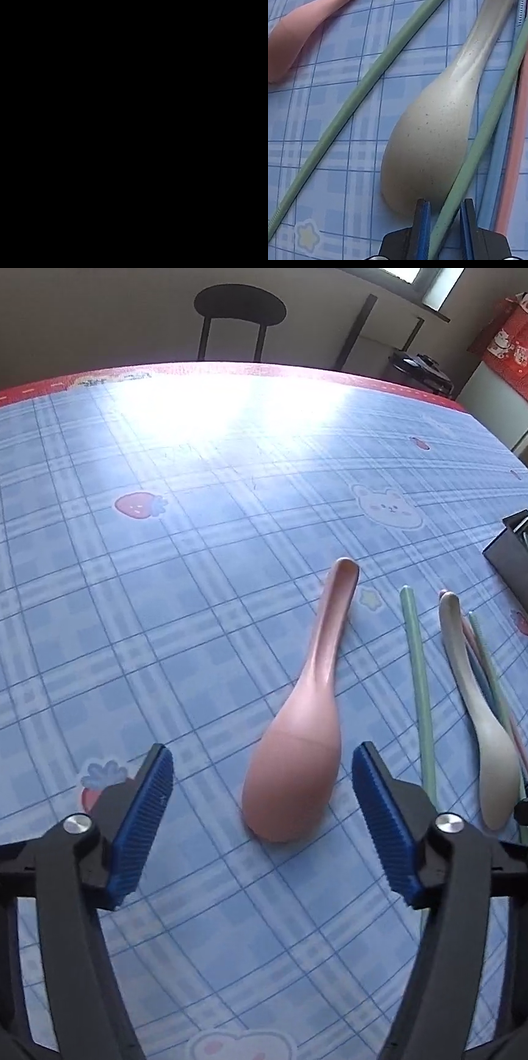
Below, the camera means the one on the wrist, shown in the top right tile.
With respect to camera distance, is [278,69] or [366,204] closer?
[366,204]

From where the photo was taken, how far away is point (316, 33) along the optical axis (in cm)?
19.3

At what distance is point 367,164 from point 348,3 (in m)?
0.111

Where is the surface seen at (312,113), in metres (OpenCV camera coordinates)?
(-0.052, -0.010, 0.176)

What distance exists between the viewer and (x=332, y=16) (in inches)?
7.54

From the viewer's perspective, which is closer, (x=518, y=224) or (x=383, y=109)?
(x=518, y=224)

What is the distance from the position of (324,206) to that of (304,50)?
0.105m

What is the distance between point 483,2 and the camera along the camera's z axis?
0.472ft

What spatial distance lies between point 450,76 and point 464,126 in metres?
0.026

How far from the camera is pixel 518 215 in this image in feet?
0.387

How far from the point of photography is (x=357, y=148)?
15.8cm

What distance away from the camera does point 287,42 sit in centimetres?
17.9

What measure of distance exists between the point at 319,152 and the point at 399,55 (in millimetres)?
69

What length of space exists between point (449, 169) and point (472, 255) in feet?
0.151

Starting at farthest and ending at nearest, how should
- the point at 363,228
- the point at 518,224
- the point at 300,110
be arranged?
the point at 300,110 > the point at 363,228 > the point at 518,224

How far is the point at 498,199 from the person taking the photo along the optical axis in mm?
123

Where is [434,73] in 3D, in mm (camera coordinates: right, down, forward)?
(18, -29, 151)

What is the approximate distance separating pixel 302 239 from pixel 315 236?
0.010 metres

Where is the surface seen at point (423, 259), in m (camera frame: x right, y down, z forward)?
(0.007, 0.039, 0.084)

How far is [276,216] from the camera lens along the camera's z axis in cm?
16.6

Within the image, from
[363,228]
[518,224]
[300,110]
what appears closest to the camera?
[518,224]

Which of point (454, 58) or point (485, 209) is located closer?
point (485, 209)

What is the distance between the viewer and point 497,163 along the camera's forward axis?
127 mm
